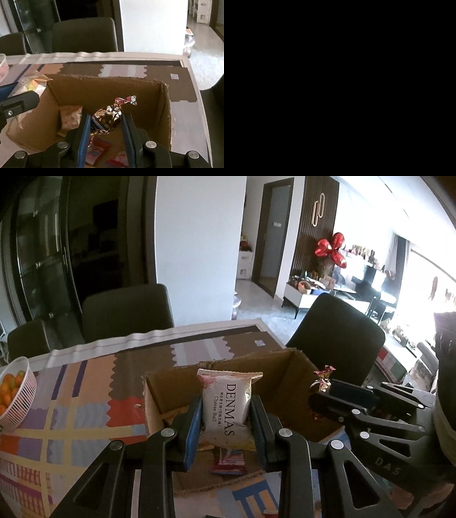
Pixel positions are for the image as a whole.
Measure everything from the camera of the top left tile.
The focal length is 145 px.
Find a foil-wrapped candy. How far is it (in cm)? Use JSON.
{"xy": [110, 116], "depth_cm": 11.7}
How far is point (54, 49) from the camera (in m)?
0.772
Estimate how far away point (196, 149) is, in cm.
24.5
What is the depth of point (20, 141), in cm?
19.1
